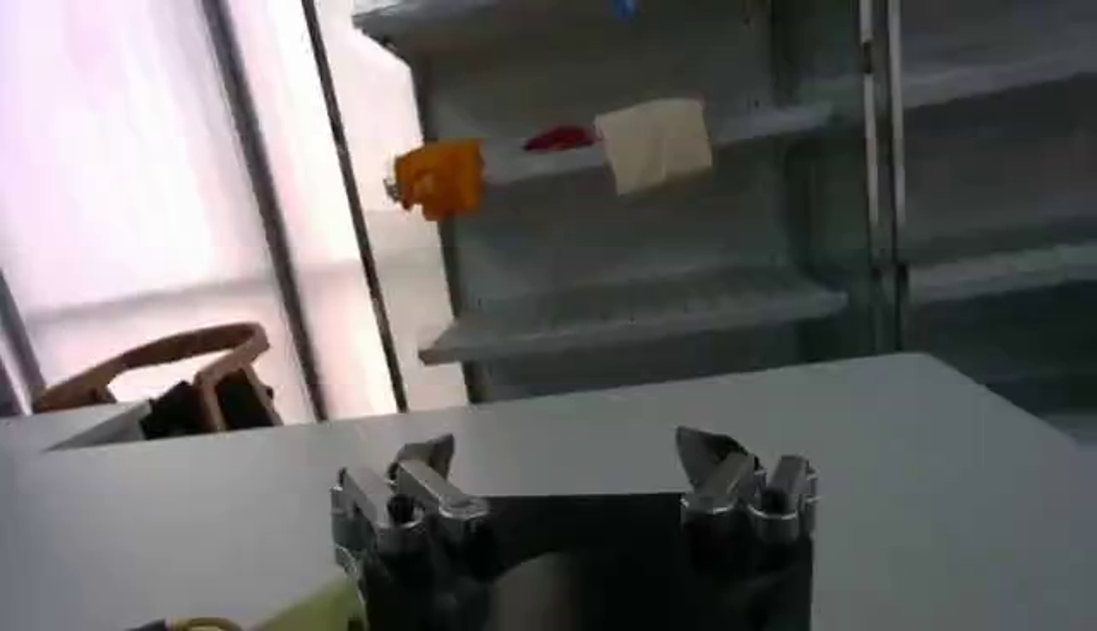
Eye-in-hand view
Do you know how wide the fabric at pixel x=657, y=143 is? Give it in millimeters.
188 mm

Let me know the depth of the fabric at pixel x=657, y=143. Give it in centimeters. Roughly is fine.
108 cm

